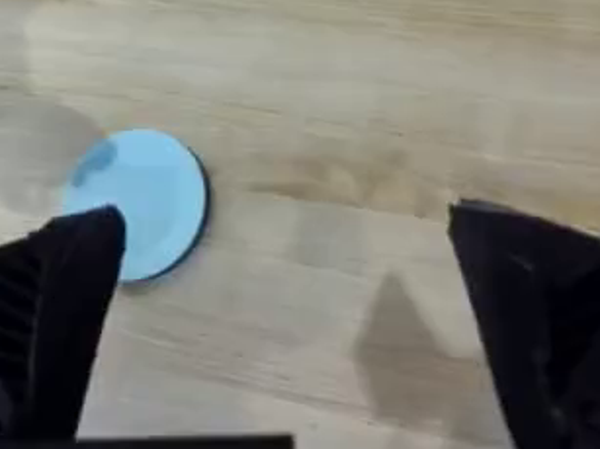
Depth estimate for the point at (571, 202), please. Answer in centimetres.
47.2 centimeters.

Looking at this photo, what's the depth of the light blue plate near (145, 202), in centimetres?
It's about 52.8 centimeters away.

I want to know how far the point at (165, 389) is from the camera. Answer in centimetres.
It's roughly 50.4 centimeters from the lens.

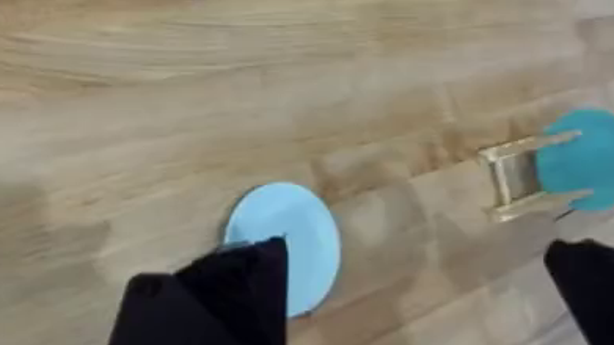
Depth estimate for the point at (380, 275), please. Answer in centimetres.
54.7 centimeters.

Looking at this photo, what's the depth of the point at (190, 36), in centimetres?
It's about 47.8 centimeters away.

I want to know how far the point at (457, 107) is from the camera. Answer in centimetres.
It's roughly 64.8 centimeters from the lens.

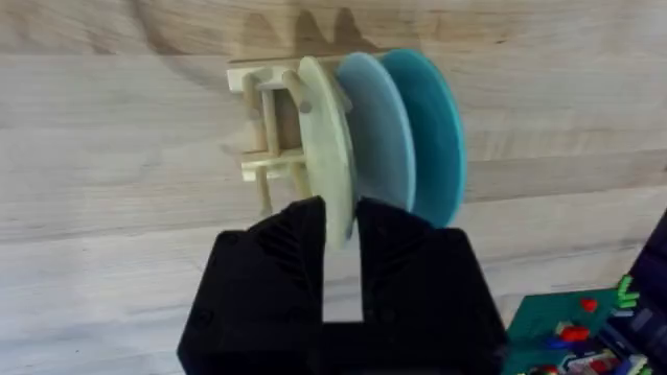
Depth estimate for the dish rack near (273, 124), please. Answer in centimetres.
27.0 centimeters.

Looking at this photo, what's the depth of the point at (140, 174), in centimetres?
It's about 27.5 centimeters away.

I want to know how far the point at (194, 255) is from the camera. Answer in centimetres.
It's roughly 32.2 centimeters from the lens.

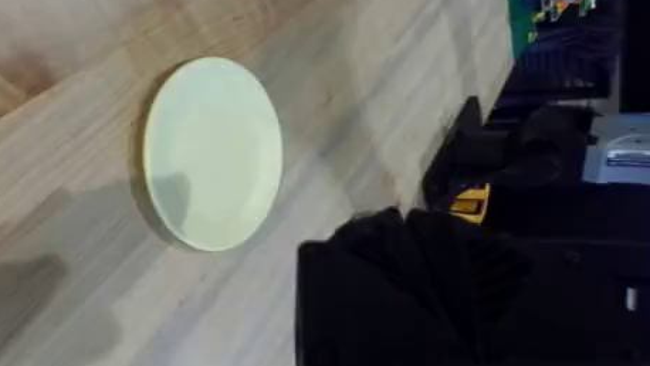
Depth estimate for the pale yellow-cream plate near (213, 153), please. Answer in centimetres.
30.6 centimeters.

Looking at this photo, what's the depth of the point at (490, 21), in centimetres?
It's about 77.8 centimeters away.

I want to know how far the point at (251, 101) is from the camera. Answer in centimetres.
It's roughly 33.0 centimeters from the lens.

